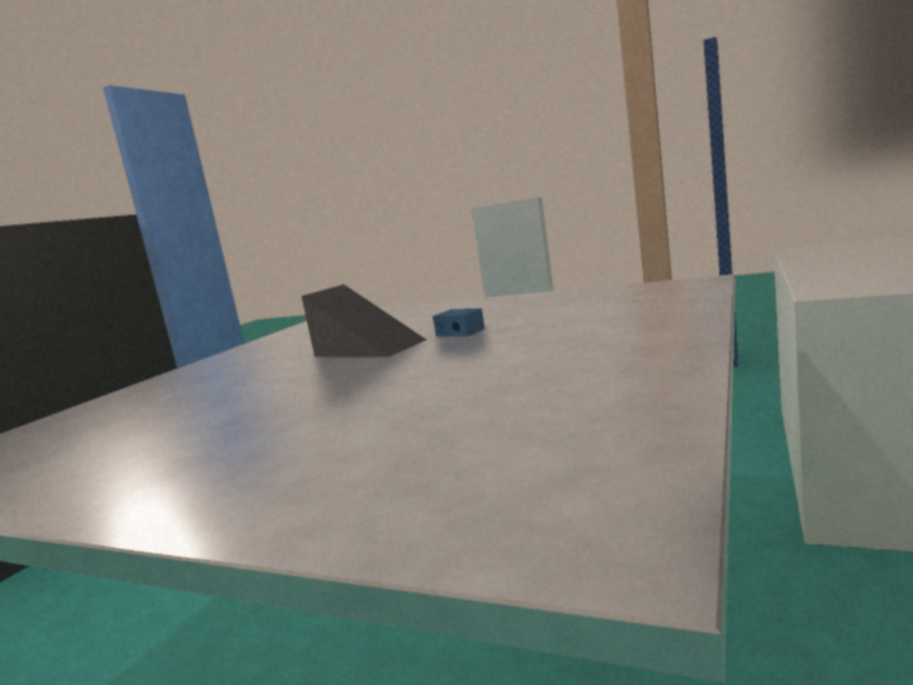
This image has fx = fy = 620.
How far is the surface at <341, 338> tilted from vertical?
0 deg
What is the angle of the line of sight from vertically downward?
78 deg
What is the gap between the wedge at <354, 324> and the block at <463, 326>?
0.8 inches
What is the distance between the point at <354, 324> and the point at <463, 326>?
7.0 inches
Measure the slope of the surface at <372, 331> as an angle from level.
33 deg
